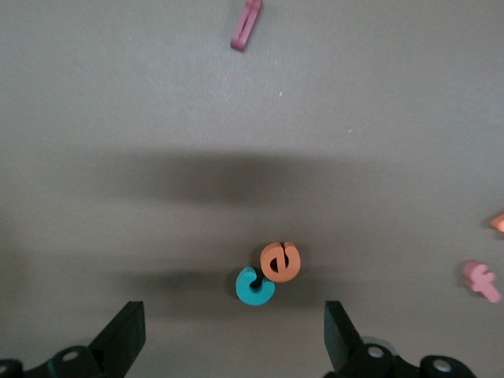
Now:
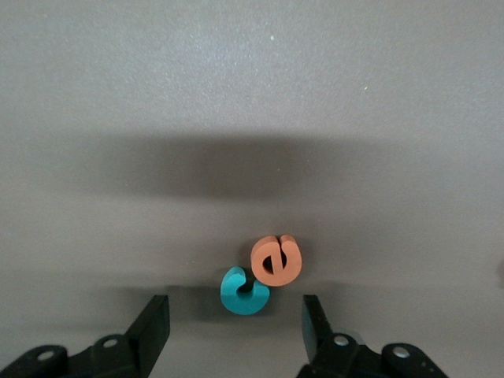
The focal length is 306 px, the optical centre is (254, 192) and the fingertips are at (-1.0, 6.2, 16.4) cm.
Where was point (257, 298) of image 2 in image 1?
[265, 291]
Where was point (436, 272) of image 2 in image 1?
[410, 269]
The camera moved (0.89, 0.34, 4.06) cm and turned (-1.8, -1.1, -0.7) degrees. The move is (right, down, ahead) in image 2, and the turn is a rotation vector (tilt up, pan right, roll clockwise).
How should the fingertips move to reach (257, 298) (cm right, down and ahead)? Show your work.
Same point in image 1: (265, 291)
Lens distortion: small
With the camera's turn undone = (265, 291) rotated by (1.8, 1.1, 0.7) degrees = (270, 281)
Disparity in y = 281 - 298 = -17 px
Pixels from centre = 281 - 192 = 89 px
Depth = (focal length · move down - pixels from centre · move ahead) / disparity = (306 · 0.34 - 89 · 4.06) / (-17) = (104.04 - 361.34) / (-17) = -257.3 / (-17) = 15.1 cm
Right of the camera = (x - centre x) · depth / focal length = (257 - 254) · 15.1 / 306 = 0.1 cm
Down from the camera = (y - centre y) · depth / focal length = (298 - 192) · 15.1 / 306 = 5.2 cm
From the fingertips = (right, down, depth) - fingertips = (0.1, 5.2, 15.1) - (-1.0, 6.2, 16.4) = (1.1, -1.0, -1.3) cm
Would the fingertips close on that exact spot? maybe
